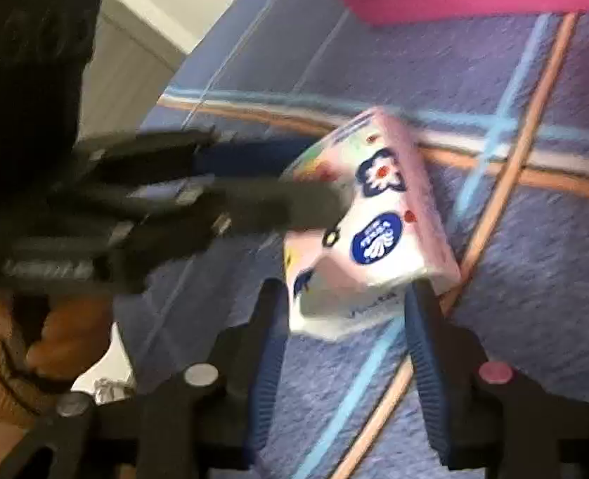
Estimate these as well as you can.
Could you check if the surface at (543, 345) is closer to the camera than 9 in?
yes
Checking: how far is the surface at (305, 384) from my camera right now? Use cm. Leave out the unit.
15.5
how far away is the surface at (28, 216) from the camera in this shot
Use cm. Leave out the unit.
12.7
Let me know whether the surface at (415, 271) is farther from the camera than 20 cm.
no
